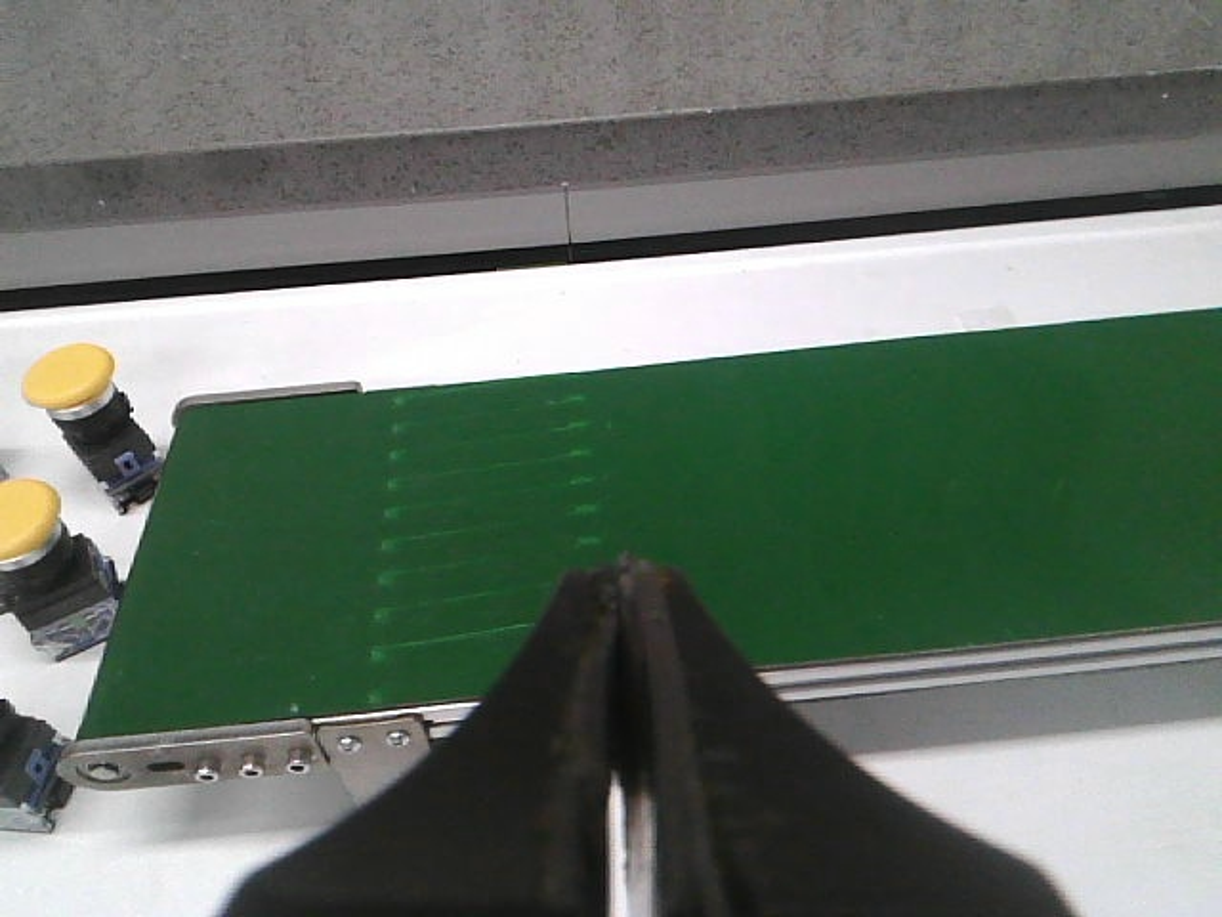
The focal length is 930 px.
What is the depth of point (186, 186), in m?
0.51
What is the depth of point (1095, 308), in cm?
52.3
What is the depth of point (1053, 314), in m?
0.52
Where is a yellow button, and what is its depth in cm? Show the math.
Location: (73, 373)
Edges: (25, 377), (111, 377)
Apparent size = 111 - 25 = 86 px
Real size ≈ 3.6 cm
Distance from the camera = focal length * real size / apparent size = 930 * 3.6 / 86 = 38.9 cm
